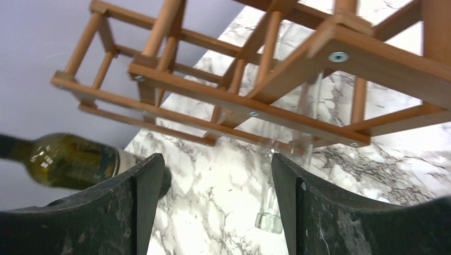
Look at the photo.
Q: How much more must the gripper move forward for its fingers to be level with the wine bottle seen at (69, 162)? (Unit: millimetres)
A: The wine bottle seen at (69, 162) is 75 mm ahead.
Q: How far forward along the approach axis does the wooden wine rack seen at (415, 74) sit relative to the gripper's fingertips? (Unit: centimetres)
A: Around 1.3 cm forward.
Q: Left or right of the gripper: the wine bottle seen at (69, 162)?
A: From what I can see, left.
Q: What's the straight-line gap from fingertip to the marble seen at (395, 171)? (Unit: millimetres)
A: roughly 236 mm
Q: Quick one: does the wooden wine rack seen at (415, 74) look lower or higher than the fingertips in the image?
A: In the image, the wooden wine rack seen at (415, 74) appears higher than the fingertips.
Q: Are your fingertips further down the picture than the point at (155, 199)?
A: Nope.
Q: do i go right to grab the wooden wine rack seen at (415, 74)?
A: Yep
